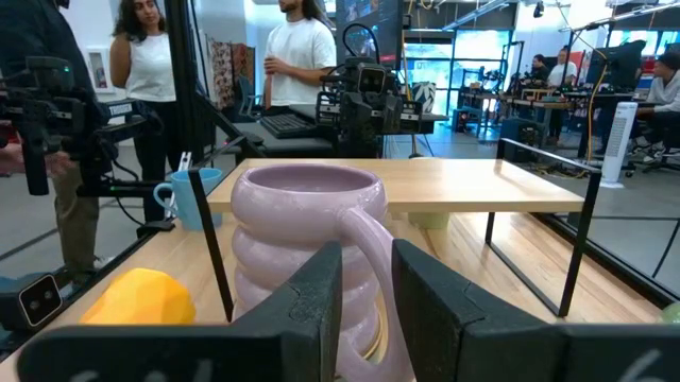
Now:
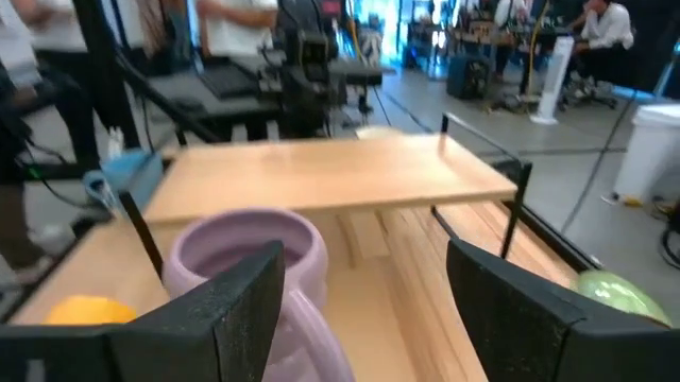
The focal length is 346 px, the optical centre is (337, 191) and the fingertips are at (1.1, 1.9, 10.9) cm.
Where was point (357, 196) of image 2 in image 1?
[409, 198]
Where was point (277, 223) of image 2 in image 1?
[340, 178]
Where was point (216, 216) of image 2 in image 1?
[282, 165]
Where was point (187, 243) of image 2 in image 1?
[255, 177]
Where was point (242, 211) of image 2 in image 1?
[305, 165]
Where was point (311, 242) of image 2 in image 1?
[371, 182]
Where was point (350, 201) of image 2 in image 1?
[401, 200]
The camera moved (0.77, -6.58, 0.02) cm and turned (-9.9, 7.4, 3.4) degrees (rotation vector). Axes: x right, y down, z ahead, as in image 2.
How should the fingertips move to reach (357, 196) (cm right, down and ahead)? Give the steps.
Same point in image 1: (409, 198)
Lens distortion: small
Corrected for the turn = (409, 198) rotated by (9.9, -7.4, -3.4) degrees = (362, 135)
Disparity in y = 135 - 196 = -61 px
Pixels from centre = 135 - 191 = -56 px
Depth = (focal length × move down - pixels from centre × move ahead) / disparity = (346 × (-6.58) - (-56) × 0.02) / (-61) = (-2276.68 - (-1.12)) / (-61) = -2275.56 / (-61) = 37.3 cm
Right of the camera = (x - centre x) × depth / focal length = (357 - 337) × 37.3 / 346 = 2.2 cm
Down from the camera = (y - centre y) × depth / focal length = (196 - 191) × 37.3 / 346 = 0.5 cm
Offset = (right, down, depth) - fingertips = (2.2, 0.5, 37.3) - (1.1, 1.9, 10.9) = (1.1, -1.4, 26.4) cm
Would closing now pinch that exact spot? no
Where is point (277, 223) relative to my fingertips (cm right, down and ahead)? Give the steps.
Same point in image 1: (340, 178)
Lens distortion: small
Corrected for the turn = (340, 178) rotated by (9.9, -7.4, -3.4) degrees = (292, 118)
Disparity in y = 118 - 223 = -105 px
Pixels from centre = 118 - 191 = -73 px
Depth = (focal length × move down - pixels from centre × move ahead) / disparity = (346 × (-6.58) - (-73) × 0.02) / (-105) = (-2276.68 - (-1.46)) / (-105) = -2275.22 / (-105) = 21.7 cm
Right of the camera = (x - centre x) × depth / focal length = (277 - 337) × 21.7 / 346 = -3.8 cm
Down from the camera = (y - centre y) × depth / focal length = (223 - 191) × 21.7 / 346 = 2.0 cm
Offset = (right, down, depth) - fingertips = (-3.8, 2.0, 21.7) - (1.1, 1.9, 10.9) = (-4.9, 0.1, 10.8) cm
Would closing now pinch that exact spot? no
